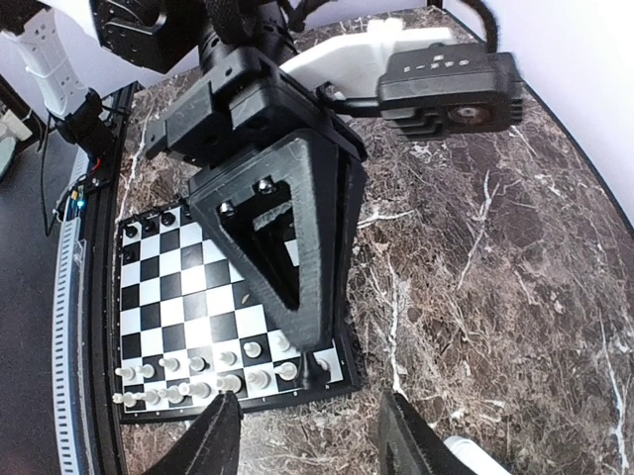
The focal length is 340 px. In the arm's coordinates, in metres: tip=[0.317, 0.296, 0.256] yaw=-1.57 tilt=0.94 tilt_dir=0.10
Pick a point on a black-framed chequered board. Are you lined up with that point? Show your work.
Black-framed chequered board: pixel (188, 306)
Where the gripper would land if lowered straight down: (346, 404)
Error right in the picture ≈ -0.173 m
Error up in the picture ≈ 0.105 m
Picture right, in the arm's axes = (cos(yaw), sin(yaw)) = (cos(-1.57), sin(-1.57)) = (0.001, -1.000)
Picture up, in the arm's axes = (-sin(yaw), cos(yaw)) = (1.000, 0.001)
Move = error right * picture right + error up * picture up = -0.173 * (0.001, -1.000) + 0.105 * (1.000, 0.001) = (0.105, 0.173) m
Target = tip + move = (0.317, 0.296) + (0.105, 0.173) = (0.422, 0.469) m
Length of the move = sqrt(0.105^2 + 0.173^2) = 0.202 m
Lined up (within 0.02 m)? 0.202 >= 0.02, so no
